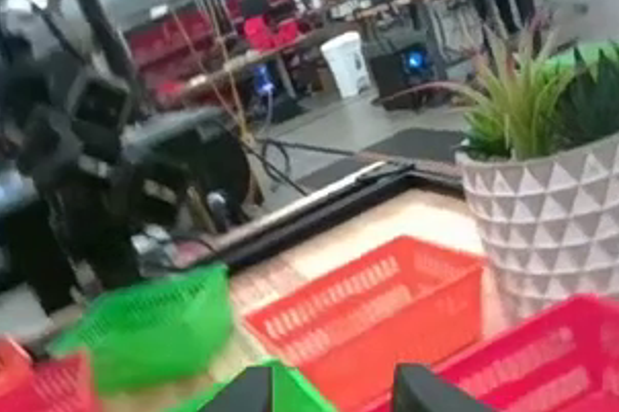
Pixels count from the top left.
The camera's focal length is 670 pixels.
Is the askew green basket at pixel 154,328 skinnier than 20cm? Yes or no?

yes

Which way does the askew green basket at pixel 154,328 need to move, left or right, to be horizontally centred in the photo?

right

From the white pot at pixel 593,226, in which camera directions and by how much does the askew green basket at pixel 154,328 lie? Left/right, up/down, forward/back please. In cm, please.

left 28.9cm, down 7.5cm, forward 21.2cm

